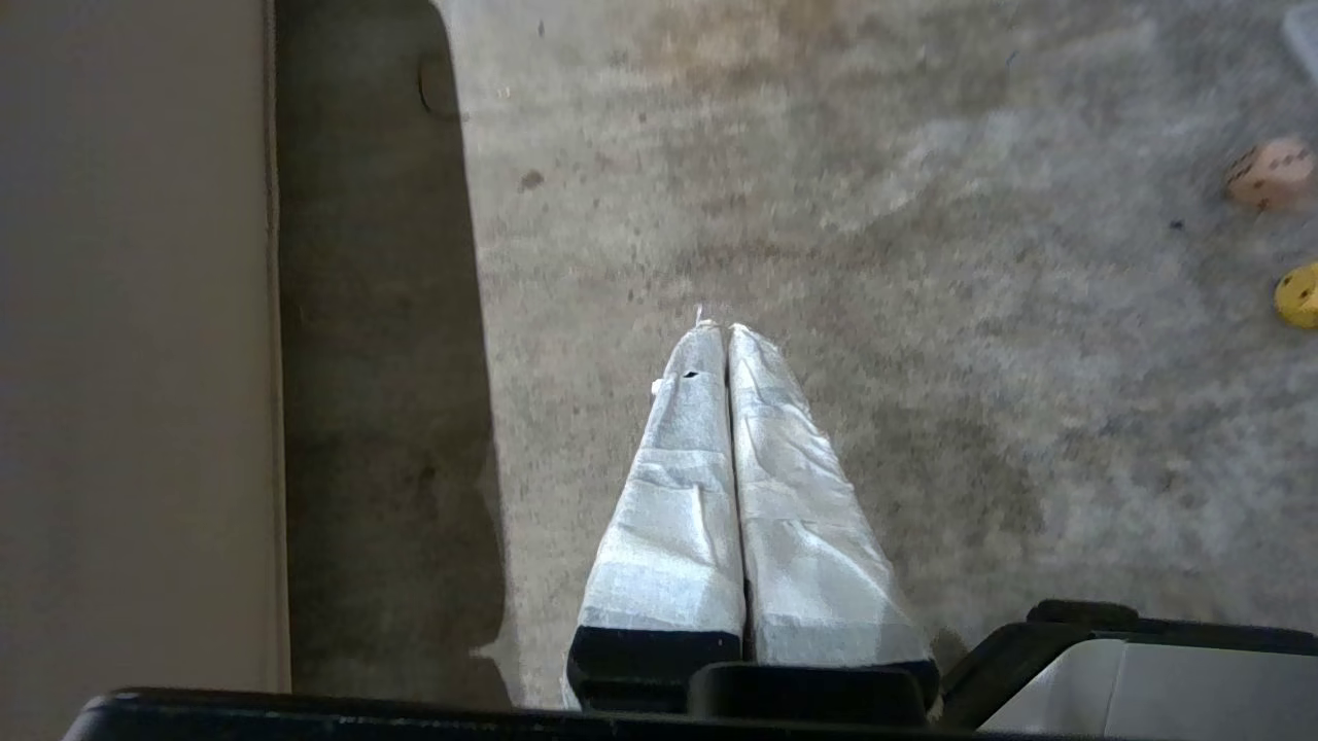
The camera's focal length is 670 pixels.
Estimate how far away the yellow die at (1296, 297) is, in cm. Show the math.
Actual size ≈ 5.5 cm
Edges: (1296, 270), (1296, 325)
Size in pixels = 325 - 270 = 55 px
Depth = focal length · actual size / size in pixels = 670 · 5.5 / 55 = 67.0 cm
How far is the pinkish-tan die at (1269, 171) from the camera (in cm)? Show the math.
Actual size ≈ 6.9 cm
Edges: (1266, 142), (1273, 209)
Size in pixels = √((1273 - 1266)² + (209 - 142)²) = 67 px
Depth = focal length · actual size / size in pixels = 670 · 6.9 / 67 = 69.0 cm
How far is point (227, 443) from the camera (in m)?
0.434
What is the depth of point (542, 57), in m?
0.758
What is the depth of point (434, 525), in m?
0.642
